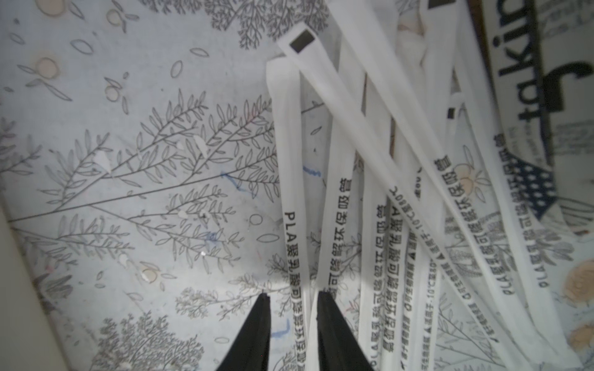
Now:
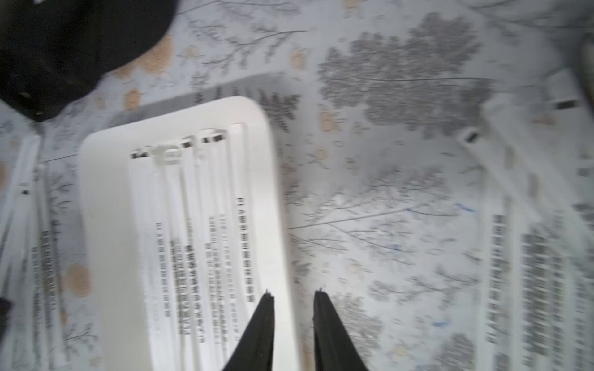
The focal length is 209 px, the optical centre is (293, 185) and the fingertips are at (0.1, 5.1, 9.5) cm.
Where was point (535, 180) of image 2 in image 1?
[393, 124]
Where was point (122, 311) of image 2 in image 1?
out of view
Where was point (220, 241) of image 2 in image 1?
out of view
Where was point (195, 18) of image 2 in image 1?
out of view
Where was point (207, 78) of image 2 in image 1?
out of view
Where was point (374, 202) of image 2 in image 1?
[168, 164]
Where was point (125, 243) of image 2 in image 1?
out of view
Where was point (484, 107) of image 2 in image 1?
out of view
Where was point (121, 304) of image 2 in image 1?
out of view
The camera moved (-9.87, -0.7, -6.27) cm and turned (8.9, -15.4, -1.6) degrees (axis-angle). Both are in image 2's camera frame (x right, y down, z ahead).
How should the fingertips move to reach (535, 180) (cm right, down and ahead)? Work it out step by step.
In image 1: (393, 124)
Lens distortion: small
Without the rotation = (393, 124) rotated by (-8.9, 15.4, 1.6) degrees = (471, 154)
Disparity in x = 471 - 535 = -64 px
Pixels from centre = 471 - 293 = 178 px
Depth = (focal length · move right - pixels from centre · move ahead) / disparity = (209 · (-9.87) - 178 · (-6.27)) / (-64) = (-2062.83 - (-1116.06)) / (-64) = -946.77 / (-64) = 14.8 cm
Right of the camera = (x - centre x) · depth / focal length = (535 - 293) · 14.8 / 209 = 17.1 cm
Down from the camera = (y - centre y) · depth / focal length = (180 - 185) · 14.8 / 209 = -0.4 cm
From the fingertips = (right, down, depth) - fingertips = (17.1, -0.4, 14.8) - (0.1, 5.1, 9.5) = (17.0, -5.5, 5.3) cm
Between the fingers? no
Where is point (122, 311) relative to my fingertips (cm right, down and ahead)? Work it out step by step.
In image 1: out of view, so can't triangulate
Depth ≈ 20.4 cm
Right of the camera ≈ -16.8 cm
Down from the camera ≈ 11.5 cm
From the fingertips = (right, down, depth) - fingertips = (-16.8, 11.5, 20.4) - (0.1, 5.1, 9.5) = (-16.9, 6.4, 10.9) cm
Between the fingers? no
